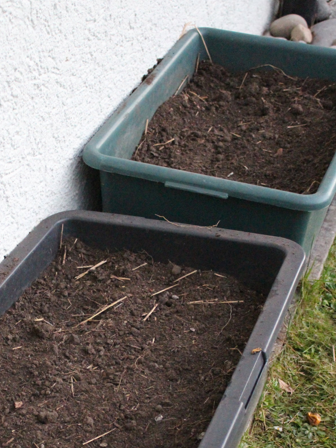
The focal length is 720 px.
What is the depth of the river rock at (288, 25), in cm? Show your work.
Edge pixels: (271, 35), (301, 16)
True span ≈ 20.6 cm
Span in the image = √((301 - 271)² + (35 - 16)²) = 36 px
Distance = focal length · true span / span in the image = 720 · 20.6 / 36 = 412.0 cm
